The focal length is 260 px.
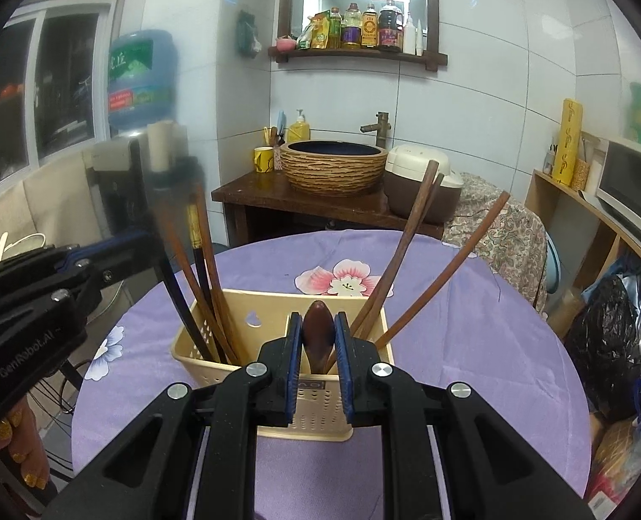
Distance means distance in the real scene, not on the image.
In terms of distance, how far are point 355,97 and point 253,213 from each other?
26.08 inches

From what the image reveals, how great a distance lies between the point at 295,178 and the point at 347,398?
2.648ft

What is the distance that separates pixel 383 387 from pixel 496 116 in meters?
1.21

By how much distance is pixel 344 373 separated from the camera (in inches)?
3.21

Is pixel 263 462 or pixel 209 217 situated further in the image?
pixel 209 217

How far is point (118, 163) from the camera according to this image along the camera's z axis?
2.097 feet

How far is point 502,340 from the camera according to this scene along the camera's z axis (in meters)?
0.33

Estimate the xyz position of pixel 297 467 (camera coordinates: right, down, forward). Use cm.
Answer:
(-2.2, 20.9, 19.9)

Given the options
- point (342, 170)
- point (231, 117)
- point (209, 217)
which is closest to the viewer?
point (342, 170)

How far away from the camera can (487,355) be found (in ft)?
1.00

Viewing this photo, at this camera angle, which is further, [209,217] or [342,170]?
[209,217]

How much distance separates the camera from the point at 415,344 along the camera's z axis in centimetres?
33.6

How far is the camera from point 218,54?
0.64m

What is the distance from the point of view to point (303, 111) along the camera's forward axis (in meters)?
1.05

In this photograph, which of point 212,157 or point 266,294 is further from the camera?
point 212,157

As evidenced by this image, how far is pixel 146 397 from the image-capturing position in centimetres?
23.5

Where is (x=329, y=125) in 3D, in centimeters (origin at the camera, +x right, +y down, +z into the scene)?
(4.3, -60.3, 105.2)

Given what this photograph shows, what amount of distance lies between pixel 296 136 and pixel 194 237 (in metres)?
1.02

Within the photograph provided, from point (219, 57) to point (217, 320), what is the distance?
928 mm

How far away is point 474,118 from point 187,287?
3.853 ft

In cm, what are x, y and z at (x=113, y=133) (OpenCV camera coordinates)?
(-84.9, -51.4, 71.0)

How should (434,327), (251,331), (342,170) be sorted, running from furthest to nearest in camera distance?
(342,170) → (434,327) → (251,331)

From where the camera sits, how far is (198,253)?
6.96 inches
